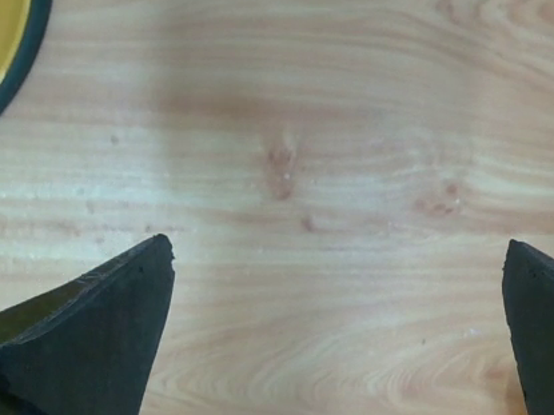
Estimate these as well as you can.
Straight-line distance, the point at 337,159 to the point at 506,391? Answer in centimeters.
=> 17.6 cm.
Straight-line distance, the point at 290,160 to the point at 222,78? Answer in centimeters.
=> 5.1 cm.
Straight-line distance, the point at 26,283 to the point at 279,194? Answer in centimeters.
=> 12.6 cm.
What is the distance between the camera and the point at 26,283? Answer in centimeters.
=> 28.6 cm.
